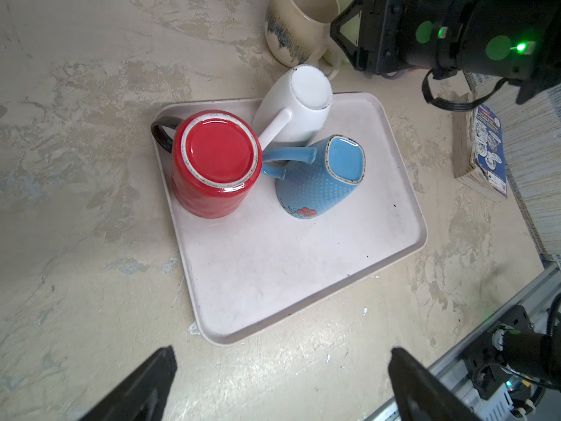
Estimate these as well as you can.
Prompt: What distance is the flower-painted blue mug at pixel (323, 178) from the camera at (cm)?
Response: 24.2 centimetres

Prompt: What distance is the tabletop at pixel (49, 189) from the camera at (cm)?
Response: 23.1 centimetres

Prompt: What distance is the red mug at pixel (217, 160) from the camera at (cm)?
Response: 20.2 centimetres

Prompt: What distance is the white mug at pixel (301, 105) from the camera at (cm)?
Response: 23.4 centimetres

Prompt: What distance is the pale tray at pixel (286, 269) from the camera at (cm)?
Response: 29.9 centimetres

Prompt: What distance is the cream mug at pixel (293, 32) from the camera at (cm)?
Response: 32.8 centimetres

